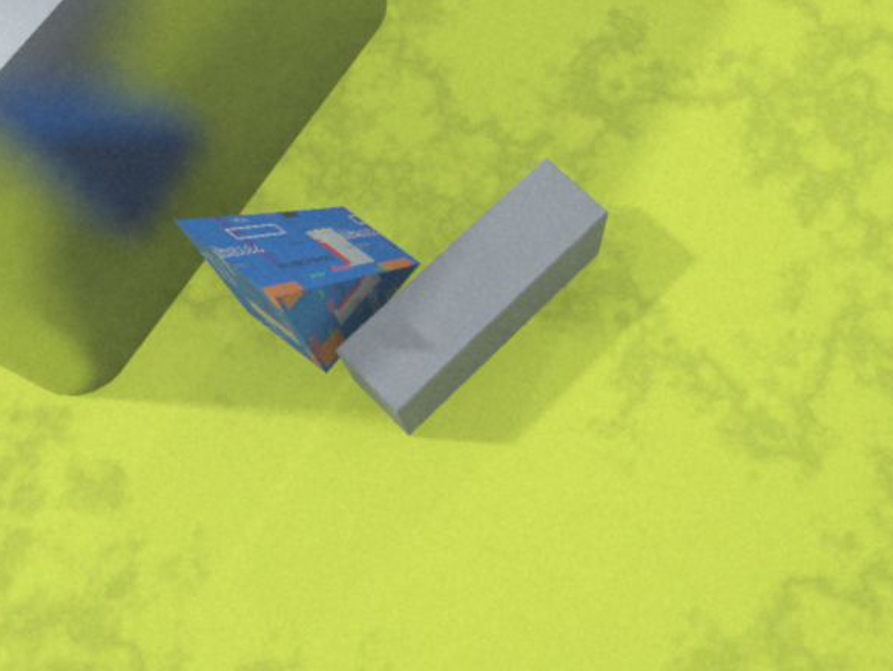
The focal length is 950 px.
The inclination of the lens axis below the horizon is 72°.
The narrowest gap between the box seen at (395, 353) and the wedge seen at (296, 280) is 10 millimetres.
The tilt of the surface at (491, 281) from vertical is 90°.
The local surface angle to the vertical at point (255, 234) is 33°.
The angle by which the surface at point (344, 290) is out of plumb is 0°.
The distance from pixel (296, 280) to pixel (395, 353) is 45 millimetres.
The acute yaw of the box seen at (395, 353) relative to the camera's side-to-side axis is 44°.
